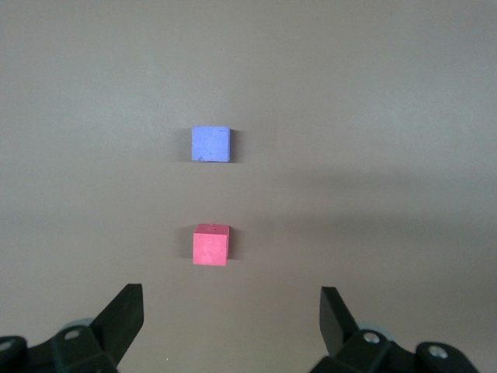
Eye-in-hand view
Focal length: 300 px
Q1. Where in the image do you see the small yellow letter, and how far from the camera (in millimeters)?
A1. Not in this picture

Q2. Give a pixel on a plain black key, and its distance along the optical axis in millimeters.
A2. Not in frame

Q3. Where in the image do you see the pinkish-red block, and how far from the camera (in millimeters)?
A3. (211, 245), 539 mm

